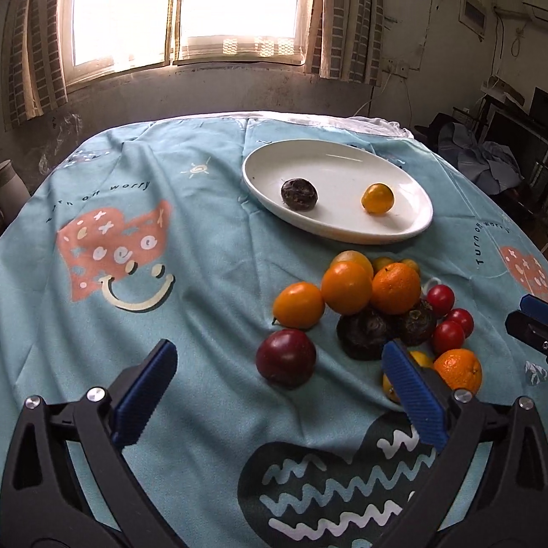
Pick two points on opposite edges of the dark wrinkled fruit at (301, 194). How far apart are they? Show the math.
Actual size ≈ 4.1 cm
Edge pixels: (281, 194), (317, 194)
Size in the image = 317 − 281 = 36 px
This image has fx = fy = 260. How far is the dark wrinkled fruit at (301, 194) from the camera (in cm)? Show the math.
Depth = focal length × actual size ÷ size in the image = 260 × 4.1 ÷ 36 = 29.6 cm
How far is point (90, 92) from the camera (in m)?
0.654
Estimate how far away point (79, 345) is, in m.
0.150
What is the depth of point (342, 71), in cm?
74.7
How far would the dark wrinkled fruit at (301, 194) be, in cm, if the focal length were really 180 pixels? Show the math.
Depth = focal length × actual size ÷ size in the image = 180 × 4.1 ÷ 36 = 20.5 cm
